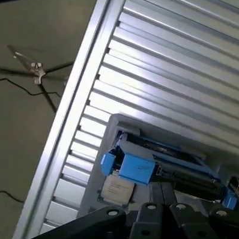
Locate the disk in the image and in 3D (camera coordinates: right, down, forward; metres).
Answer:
(158, 167), at (0.033, 0.041, 0.196)

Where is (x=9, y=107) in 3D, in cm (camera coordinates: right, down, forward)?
(-56.4, -6.3, 127.2)

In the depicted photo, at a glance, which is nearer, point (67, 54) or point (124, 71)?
point (124, 71)

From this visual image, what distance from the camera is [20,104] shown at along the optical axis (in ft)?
4.141

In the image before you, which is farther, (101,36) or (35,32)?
(35,32)

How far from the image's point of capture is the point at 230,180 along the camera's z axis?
1.000ft

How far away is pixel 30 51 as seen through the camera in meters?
1.240

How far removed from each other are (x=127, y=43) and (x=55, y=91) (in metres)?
0.864

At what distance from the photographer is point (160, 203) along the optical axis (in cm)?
11.2

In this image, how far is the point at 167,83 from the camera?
341mm

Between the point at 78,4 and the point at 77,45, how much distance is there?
0.650ft

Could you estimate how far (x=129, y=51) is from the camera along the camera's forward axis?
34.2cm

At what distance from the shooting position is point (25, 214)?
0.379 metres

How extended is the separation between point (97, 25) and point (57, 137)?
0.173 meters

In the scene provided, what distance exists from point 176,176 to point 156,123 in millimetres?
157

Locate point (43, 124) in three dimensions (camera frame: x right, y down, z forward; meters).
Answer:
(-0.387, 0.024, 1.253)

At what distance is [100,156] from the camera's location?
0.353 meters
